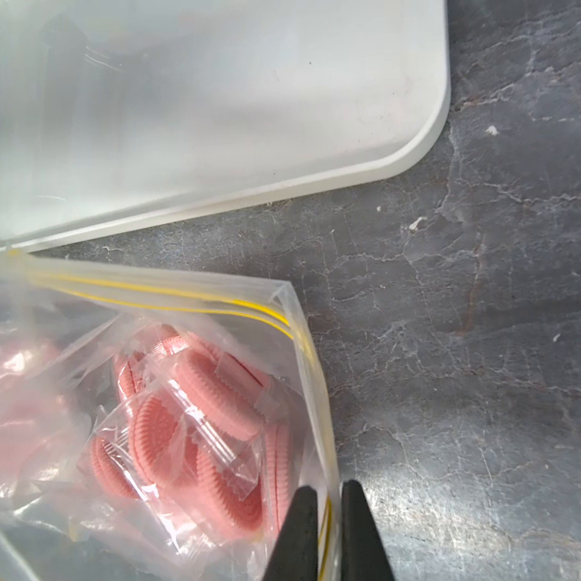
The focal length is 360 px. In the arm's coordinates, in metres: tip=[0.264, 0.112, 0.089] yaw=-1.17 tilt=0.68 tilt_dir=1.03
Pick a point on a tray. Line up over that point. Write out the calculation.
Tray: pixel (207, 110)
Spot straight below the gripper: (399, 437)
Offset right in the picture ≈ -0.114 m
Offset up in the picture ≈ 0.171 m
Picture right, in the arm's axes = (cos(yaw), sin(yaw)) = (cos(-1.17), sin(-1.17)) = (0.390, -0.921)
Picture up, in the arm's axes = (-sin(yaw), cos(yaw)) = (0.921, 0.390)
Move = offset right * picture right + offset up * picture up = -0.114 * (0.390, -0.921) + 0.171 * (0.921, 0.390) = (0.113, 0.172) m
Goal = tip + move = (0.264, 0.112) + (0.113, 0.172) = (0.377, 0.284) m
Distance to move = sqrt(0.113^2 + 0.172^2) = 0.206 m
Lined up before the move (within 0.02 m)? 0.206 >= 0.02, so no
